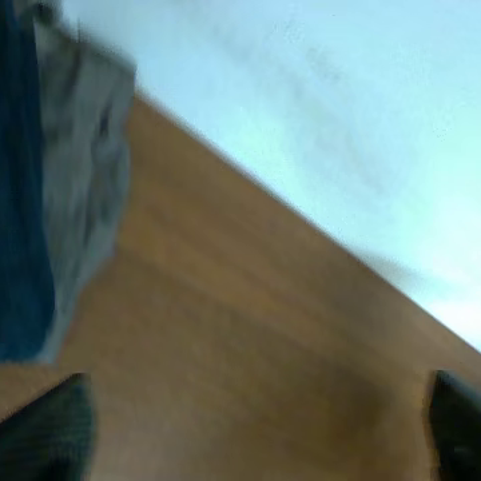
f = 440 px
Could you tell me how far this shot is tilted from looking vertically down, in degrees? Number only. 38
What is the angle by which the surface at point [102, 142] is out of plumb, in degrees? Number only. 69
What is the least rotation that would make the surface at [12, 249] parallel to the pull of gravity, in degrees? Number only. 67
